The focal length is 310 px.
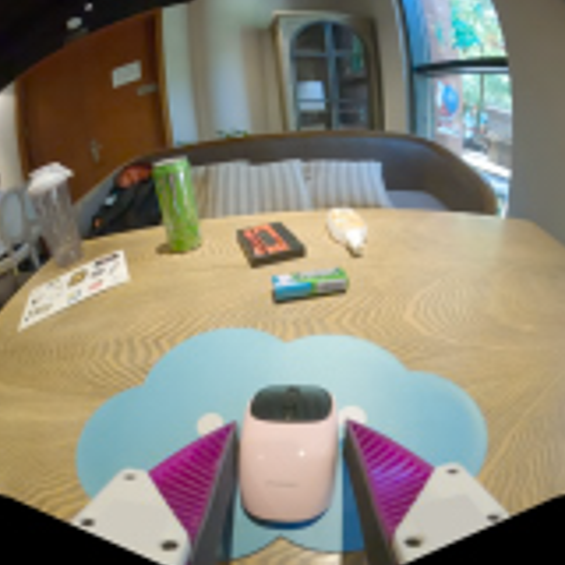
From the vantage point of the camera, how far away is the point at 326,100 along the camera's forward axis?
2.248 meters

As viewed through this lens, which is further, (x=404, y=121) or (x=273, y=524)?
(x=404, y=121)

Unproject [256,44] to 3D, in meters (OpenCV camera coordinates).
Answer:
(-0.247, -2.272, 2.242)

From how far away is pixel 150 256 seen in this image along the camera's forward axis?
0.499m

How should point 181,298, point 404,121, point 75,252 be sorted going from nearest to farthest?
1. point 181,298
2. point 75,252
3. point 404,121

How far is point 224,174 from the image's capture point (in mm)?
1300

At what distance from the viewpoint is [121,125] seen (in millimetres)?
2567

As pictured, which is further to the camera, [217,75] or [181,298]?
[217,75]

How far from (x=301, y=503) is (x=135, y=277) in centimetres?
40.5

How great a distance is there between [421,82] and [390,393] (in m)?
2.430

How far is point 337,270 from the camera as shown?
0.355m

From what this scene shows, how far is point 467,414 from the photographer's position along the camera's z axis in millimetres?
188

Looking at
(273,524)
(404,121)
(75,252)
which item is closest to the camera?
(273,524)

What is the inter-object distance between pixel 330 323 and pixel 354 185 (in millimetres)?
1042

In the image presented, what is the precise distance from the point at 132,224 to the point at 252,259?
103.2 cm

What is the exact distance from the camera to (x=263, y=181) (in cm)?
125.8

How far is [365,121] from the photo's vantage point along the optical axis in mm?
2461

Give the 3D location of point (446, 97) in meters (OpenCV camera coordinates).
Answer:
(1.109, -1.297, 1.591)

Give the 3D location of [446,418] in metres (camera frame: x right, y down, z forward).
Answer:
(0.123, 0.099, 0.190)

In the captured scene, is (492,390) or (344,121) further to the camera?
(344,121)

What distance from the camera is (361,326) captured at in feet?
0.972

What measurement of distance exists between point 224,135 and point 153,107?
3.268 feet

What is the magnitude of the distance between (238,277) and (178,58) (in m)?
3.018
